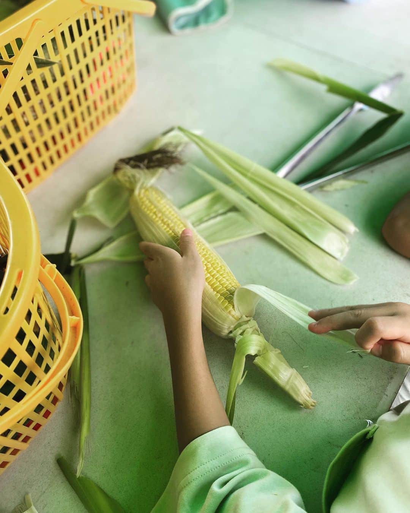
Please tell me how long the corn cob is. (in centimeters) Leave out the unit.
26.9
